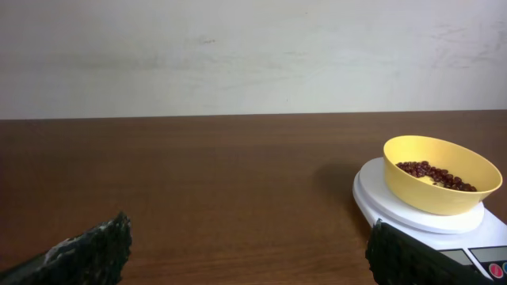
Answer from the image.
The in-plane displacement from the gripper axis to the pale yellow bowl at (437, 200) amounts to 19.7 centimetres right and 10.4 centimetres down.
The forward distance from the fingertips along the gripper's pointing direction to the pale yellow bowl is 14.8 centimetres.
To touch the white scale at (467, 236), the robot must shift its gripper 23.9 centimetres right, 14.6 centimetres down and 13.9 centimetres forward.
